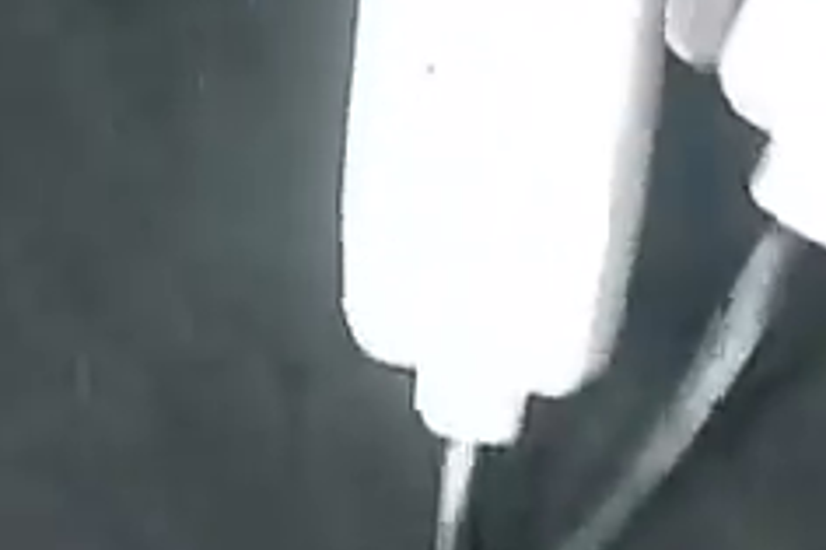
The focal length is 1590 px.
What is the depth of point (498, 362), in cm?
17.4
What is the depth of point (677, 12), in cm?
16.7
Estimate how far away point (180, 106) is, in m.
0.20
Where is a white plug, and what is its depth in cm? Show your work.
Position in the image: (512, 12)
Edges: (347, 154), (643, 181)
Apparent span = √((643 − 347)² + (181 − 154)²) = 297 px
Physical span ≈ 3.3 cm
Distance = focal length × physical span ÷ apparent span = 1590 × 3.3 ÷ 297 = 17.7 cm
